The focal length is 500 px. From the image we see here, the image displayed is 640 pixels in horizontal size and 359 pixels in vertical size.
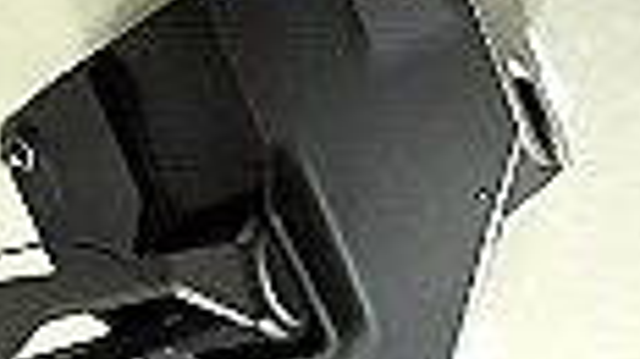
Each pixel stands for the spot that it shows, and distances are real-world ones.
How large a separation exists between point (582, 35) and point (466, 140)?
1.029 feet

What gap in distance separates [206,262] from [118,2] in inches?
23.37

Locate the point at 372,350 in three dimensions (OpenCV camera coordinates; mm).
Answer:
(53, 177, 521)

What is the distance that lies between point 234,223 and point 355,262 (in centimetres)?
12.8

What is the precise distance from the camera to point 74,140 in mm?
617

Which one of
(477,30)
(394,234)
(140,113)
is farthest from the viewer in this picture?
(140,113)

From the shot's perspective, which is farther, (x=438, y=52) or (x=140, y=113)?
(x=140, y=113)

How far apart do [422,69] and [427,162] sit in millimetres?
82

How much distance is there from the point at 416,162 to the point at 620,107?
35.4cm

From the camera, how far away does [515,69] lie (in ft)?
1.495

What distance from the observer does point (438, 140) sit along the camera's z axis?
1.480 feet

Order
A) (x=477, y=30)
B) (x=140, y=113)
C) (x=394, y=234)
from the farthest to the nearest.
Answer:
(x=140, y=113) > (x=394, y=234) > (x=477, y=30)

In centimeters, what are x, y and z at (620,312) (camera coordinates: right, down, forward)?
(41.9, 18.7, 75.1)

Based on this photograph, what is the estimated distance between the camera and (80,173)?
2.063 ft

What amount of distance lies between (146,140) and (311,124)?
0.820ft

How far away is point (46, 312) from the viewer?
27.5 cm

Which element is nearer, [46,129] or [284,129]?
[284,129]

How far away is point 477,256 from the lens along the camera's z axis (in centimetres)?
46.3

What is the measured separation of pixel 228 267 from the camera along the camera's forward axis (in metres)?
0.443

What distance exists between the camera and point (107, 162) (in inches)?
23.82

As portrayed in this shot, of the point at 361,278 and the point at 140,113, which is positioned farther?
the point at 140,113

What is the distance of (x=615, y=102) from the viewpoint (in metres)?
0.662

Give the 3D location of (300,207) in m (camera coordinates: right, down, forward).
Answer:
(-0.020, 0.028, 0.505)
